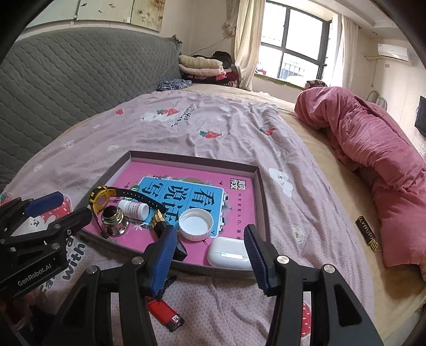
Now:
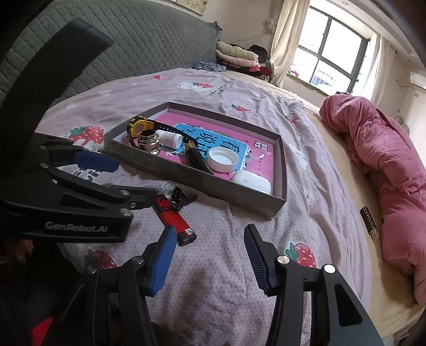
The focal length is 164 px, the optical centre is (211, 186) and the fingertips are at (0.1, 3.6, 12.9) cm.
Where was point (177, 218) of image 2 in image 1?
[162, 306]
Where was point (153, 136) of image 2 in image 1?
[116, 215]
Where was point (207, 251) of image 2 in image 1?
[197, 331]
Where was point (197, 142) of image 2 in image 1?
[164, 207]
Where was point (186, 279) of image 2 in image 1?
out of view
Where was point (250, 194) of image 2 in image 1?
[231, 271]
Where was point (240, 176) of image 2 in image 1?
[217, 249]
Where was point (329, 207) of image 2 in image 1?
[322, 239]
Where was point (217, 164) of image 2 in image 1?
[190, 235]
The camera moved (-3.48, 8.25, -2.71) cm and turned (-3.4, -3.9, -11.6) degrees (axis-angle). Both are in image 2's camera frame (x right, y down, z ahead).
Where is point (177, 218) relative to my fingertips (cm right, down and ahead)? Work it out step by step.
In image 1: (162, 306)
Lens distortion: too large to triangulate
Estimated depth ~ 19.1 cm
Right of the camera ~ -4.1 cm
Down from the camera ~ 3.8 cm
From the fingertips = (right, down, depth) - fingertips = (-4.1, 3.8, 19.1) - (0.1, 3.6, 12.9) = (-4.2, 0.2, 6.2) cm
If I closed now, would that point be between the fingertips? no
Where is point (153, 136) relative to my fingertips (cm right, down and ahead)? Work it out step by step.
In image 1: (116, 215)
Lens distortion: too large to triangulate
Estimated depth ~ 24.1 cm
Right of the camera ~ -9.2 cm
Down from the camera ~ -8.0 cm
From the fingertips = (right, down, depth) - fingertips = (-9.2, -8.0, 24.1) - (0.1, 3.6, 12.9) = (-9.3, -11.6, 11.2) cm
If I closed now, would that point be between the fingertips? no
